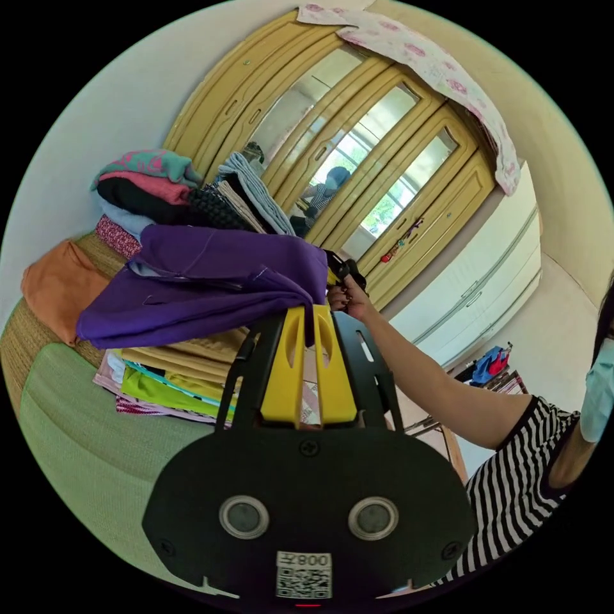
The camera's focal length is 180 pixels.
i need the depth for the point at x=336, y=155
It's about 703 millimetres away.
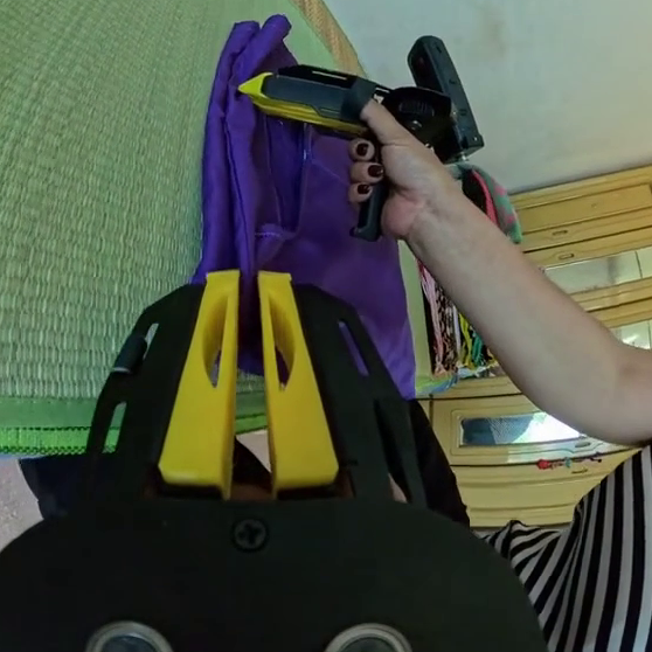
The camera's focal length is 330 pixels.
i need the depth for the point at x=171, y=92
It's about 210 millimetres away.
